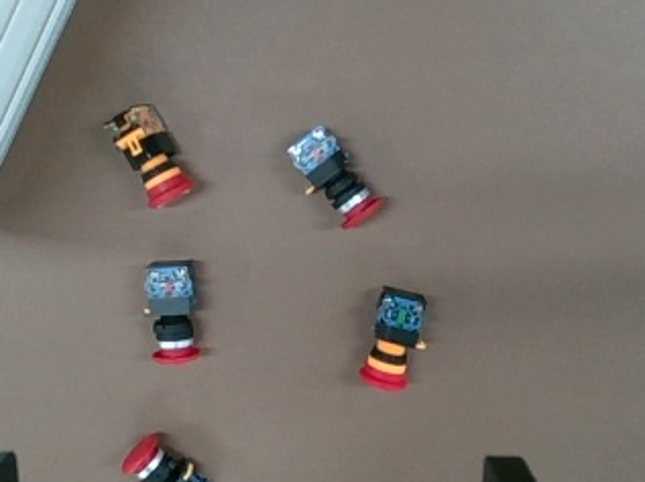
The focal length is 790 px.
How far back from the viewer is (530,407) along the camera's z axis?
2.133 ft

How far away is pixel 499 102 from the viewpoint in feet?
1.992

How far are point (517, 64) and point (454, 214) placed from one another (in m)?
0.125

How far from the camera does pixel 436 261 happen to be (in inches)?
24.76

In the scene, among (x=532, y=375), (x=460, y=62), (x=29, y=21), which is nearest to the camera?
(x=29, y=21)

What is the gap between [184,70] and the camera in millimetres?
601

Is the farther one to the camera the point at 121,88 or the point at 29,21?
the point at 121,88

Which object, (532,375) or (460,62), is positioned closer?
(460,62)

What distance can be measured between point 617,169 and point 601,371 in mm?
163

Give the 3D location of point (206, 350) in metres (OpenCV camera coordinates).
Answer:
(-0.094, 0.088, 0.642)

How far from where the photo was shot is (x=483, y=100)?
23.89 inches

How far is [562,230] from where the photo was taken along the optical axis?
2.050ft

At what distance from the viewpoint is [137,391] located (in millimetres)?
648

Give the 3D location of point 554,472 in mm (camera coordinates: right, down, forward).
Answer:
(190, 190, 660)

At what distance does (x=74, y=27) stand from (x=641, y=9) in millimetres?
434

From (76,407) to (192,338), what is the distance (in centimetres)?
12.0

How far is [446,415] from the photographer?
2.137 feet

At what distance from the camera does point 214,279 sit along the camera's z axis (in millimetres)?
631

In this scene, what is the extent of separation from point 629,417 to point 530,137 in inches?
9.60

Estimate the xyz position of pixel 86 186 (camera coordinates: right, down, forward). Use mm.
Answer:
(-187, -44, 617)

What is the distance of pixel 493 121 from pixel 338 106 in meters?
0.120

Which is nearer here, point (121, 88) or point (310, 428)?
point (121, 88)

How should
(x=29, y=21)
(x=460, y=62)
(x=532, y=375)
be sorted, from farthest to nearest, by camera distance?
(x=532, y=375) → (x=460, y=62) → (x=29, y=21)
